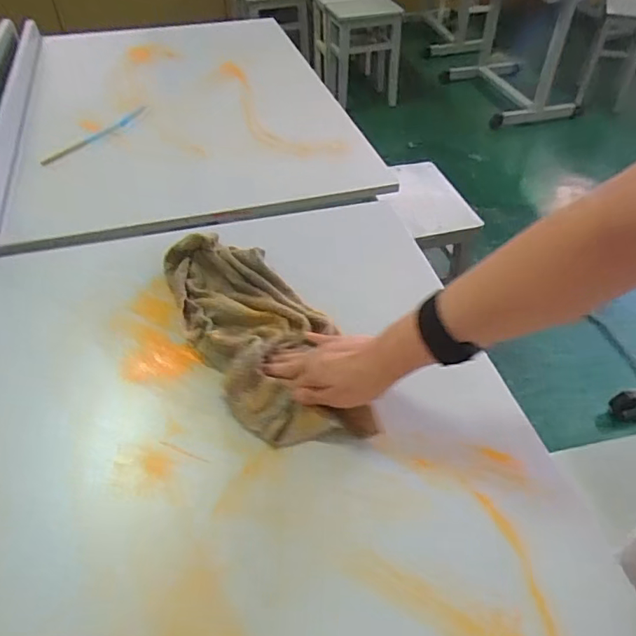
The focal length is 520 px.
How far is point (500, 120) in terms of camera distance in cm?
251.9

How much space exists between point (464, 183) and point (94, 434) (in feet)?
6.506

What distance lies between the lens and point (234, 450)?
0.512 meters

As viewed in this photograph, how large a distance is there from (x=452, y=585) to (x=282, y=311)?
0.334m

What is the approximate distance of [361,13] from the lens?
2499mm

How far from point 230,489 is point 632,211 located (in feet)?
1.277

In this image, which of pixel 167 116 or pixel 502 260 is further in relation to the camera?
pixel 167 116

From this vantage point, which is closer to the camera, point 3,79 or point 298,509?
point 298,509

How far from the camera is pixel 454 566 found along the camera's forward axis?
44.0cm

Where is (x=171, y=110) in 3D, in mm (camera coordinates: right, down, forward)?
(-288, -407, 1029)

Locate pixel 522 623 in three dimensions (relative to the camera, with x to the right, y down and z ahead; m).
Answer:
(0.157, 0.234, 0.401)

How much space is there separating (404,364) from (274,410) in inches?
5.61

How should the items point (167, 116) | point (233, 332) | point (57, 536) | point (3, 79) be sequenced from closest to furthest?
point (57, 536)
point (233, 332)
point (167, 116)
point (3, 79)

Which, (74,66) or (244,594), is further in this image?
(74,66)

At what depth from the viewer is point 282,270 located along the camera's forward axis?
756mm

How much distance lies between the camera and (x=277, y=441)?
514 millimetres

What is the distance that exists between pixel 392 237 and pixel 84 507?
520 millimetres

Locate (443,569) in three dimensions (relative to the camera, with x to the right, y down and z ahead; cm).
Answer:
(10.5, 21.0, 44.0)

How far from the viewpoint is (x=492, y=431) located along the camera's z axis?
52.4 centimetres

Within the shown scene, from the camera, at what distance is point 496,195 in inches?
83.39

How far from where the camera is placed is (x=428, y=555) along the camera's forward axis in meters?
0.449

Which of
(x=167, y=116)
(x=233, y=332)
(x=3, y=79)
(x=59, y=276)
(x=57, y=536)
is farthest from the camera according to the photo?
(x=3, y=79)

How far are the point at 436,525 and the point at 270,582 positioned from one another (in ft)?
0.496
